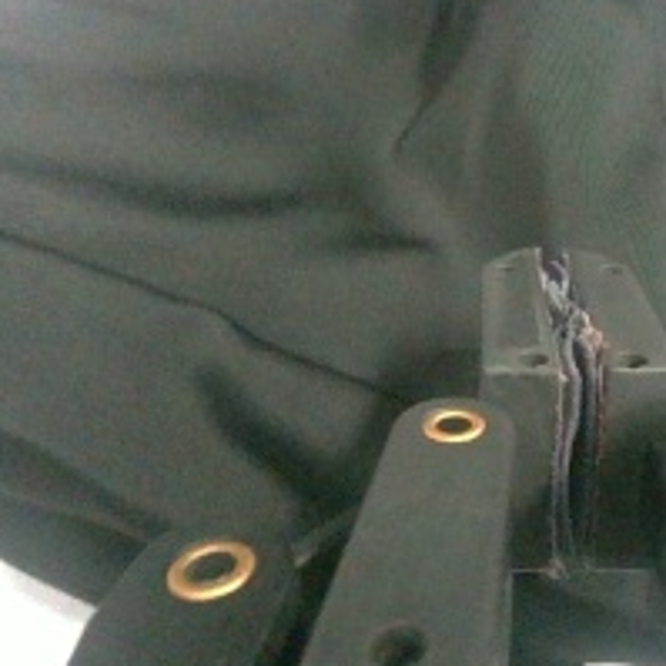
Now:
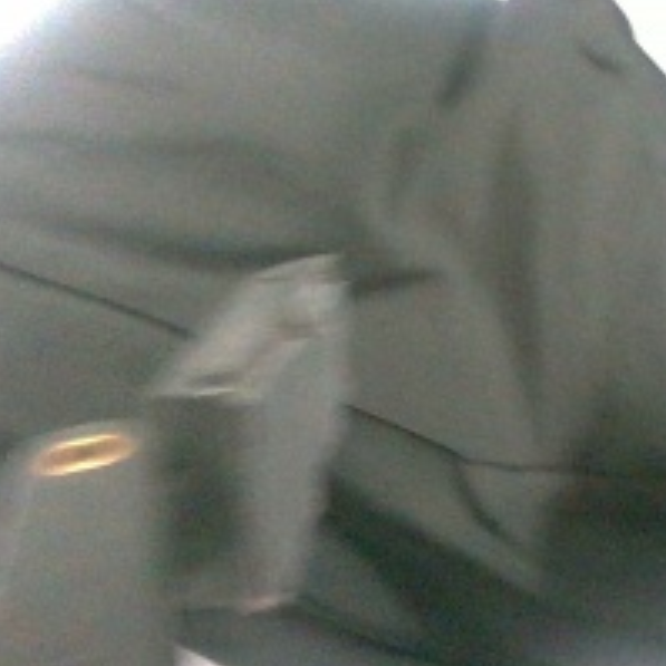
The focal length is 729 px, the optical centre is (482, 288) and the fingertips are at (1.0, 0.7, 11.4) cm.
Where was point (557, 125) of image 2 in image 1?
[565, 60]
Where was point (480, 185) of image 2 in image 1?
[481, 133]
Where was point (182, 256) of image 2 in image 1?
[160, 208]
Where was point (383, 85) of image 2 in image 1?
[376, 17]
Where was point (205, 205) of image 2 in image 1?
[185, 151]
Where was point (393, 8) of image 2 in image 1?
out of view
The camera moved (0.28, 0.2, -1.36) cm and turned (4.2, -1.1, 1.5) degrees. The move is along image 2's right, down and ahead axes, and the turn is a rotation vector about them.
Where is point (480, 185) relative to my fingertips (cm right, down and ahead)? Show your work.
Same point in image 1: (481, 133)
Lens distortion: small
Corrected for the turn = (481, 133) rotated by (-4.2, 1.1, -1.5) degrees = (492, 188)
Shift in x = 492 − 480 = 12 px
Pixels from centre = 492 − 482 = 10 px
Depth = (focal length × move right − pixels from centre × move ahead) / shift = (729 × 0.28 − 10 × (-1.36)) / 12 = (204.12 − (-13.6)) / 12 = 217.72 / 12 = 18.1 cm
Right of the camera = (x − centre x) × depth / focal length = (480 − 482) × 18.1 / 729 = 0.0 cm
Down from the camera = (y − centre y) × depth / focal length = (185 − 288) × 18.1 / 729 = -2.6 cm
Offset = (right, down, depth) − fingertips = (0.0, -2.6, 18.1) − (1.0, 0.7, 11.4) = (-1.0, -3.3, 6.7) cm
Between the fingers? no
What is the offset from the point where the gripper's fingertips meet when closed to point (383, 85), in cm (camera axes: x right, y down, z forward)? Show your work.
Same point in image 1: (376, 17)
Lens distortion: small
Corrected for the turn = (376, 17) rotated by (-4.2, 1.1, -1.5) degrees = (386, 80)
Shift in y = 80 − 85 = -5 px, too small to triangulate
Depth ≈ 20.1 cm
Right of the camera = (x − centre x) × depth / focal length = (383 − 482) × 20.1 / 729 = -2.7 cm
Down from the camera = (y − centre y) × depth / focal length = (85 − 288) × 20.1 / 729 = -5.6 cm
Offset = (right, down, depth) − fingertips = (-2.7, -5.6, 20.1) − (1.0, 0.7, 11.4) = (-3.7, -6.3, 8.7) cm
Between the fingers? no
